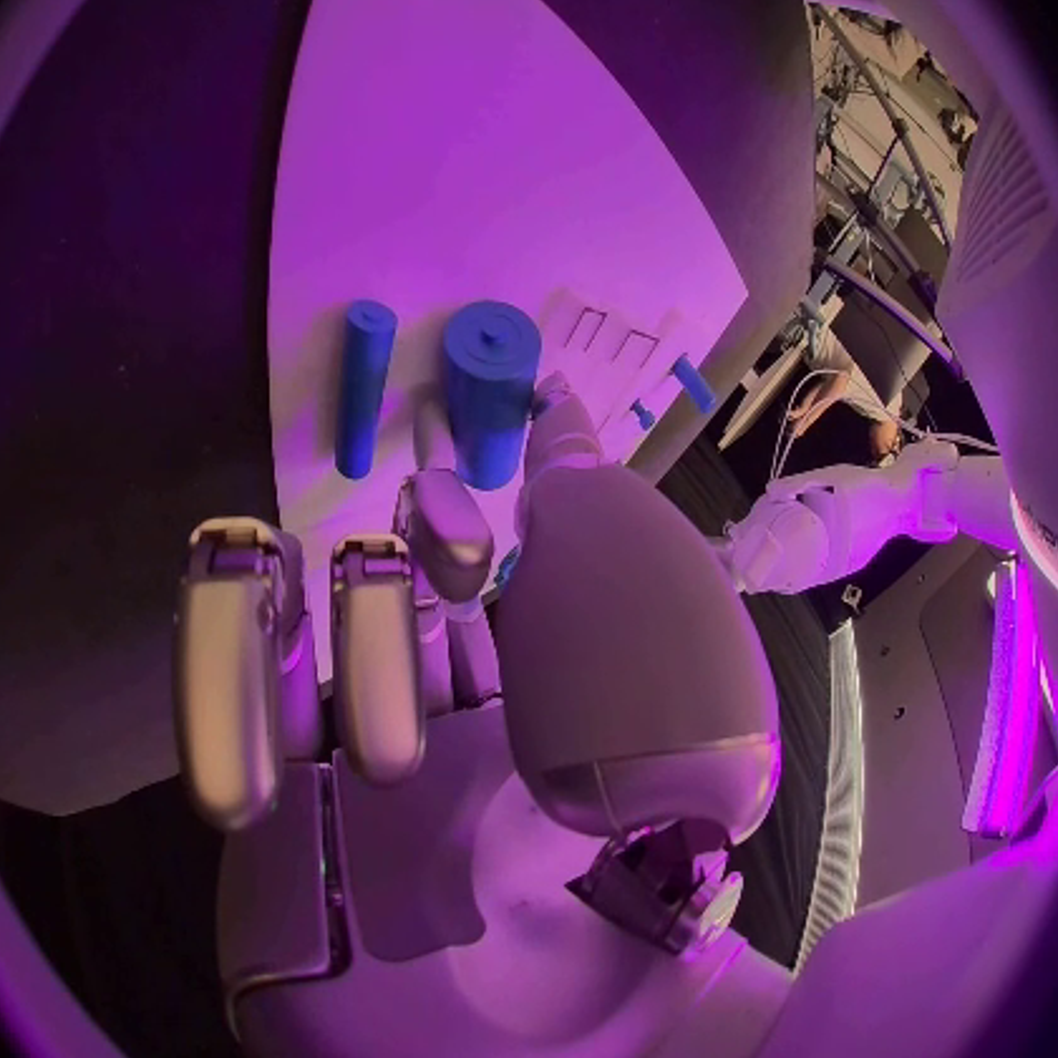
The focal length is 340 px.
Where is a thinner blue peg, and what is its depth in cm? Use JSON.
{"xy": [364, 386], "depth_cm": 9.1}
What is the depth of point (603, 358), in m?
0.162
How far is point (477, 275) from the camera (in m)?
0.106
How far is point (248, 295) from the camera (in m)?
0.067
